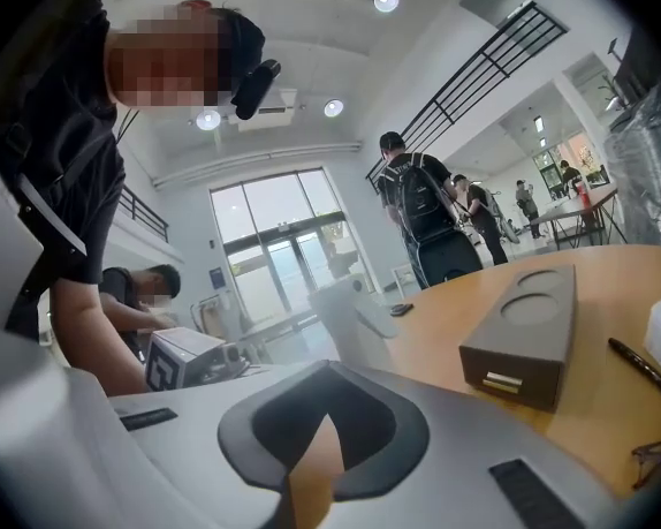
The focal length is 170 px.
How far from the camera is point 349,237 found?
6.544 meters

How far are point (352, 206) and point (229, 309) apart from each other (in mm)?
5428

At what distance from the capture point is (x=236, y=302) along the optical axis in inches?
172.62

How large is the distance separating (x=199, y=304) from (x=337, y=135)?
315.94 inches

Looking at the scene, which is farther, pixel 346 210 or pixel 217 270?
pixel 346 210

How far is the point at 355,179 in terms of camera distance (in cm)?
676.5

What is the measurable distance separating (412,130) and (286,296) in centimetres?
662.3

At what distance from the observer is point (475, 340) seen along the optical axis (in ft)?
0.690

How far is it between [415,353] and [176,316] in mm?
5790

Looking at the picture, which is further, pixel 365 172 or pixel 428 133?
pixel 365 172

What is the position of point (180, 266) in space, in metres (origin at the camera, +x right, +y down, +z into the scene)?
(-4.250, 0.033, 4.018)

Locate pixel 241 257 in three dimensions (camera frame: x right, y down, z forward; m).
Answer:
(-2.810, -0.231, 5.124)

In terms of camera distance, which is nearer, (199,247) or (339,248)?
(199,247)

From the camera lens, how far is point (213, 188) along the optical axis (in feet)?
16.832

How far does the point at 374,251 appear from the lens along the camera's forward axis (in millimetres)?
6316

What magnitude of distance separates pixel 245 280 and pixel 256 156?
13.589 feet

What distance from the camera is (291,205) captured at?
19.797 ft

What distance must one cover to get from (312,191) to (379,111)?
12.925 feet

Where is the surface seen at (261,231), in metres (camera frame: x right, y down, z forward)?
(-2.270, -1.118, 5.504)

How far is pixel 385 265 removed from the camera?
6.321m

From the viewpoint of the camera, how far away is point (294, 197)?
20.088ft
